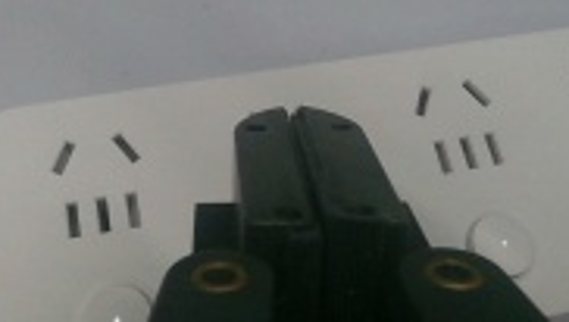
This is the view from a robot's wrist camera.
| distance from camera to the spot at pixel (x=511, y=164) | 162 millimetres. |
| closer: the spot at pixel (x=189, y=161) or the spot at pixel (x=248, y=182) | The spot at pixel (x=248, y=182). |
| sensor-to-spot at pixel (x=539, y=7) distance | 216 millimetres. |
